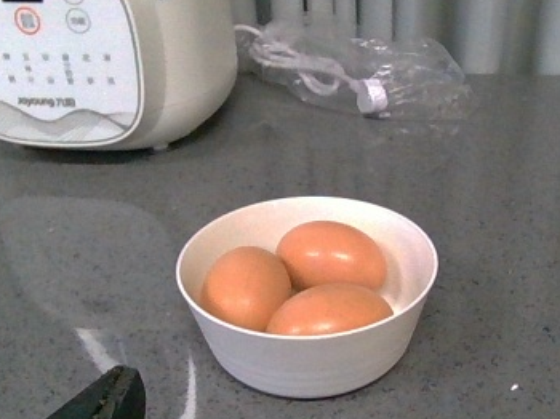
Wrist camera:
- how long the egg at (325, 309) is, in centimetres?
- 5.0 centimetres.
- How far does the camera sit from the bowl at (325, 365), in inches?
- 10.2 inches.
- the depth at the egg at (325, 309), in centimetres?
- 26.5 centimetres.
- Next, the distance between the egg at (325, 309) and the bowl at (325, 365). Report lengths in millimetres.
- 23 millimetres.
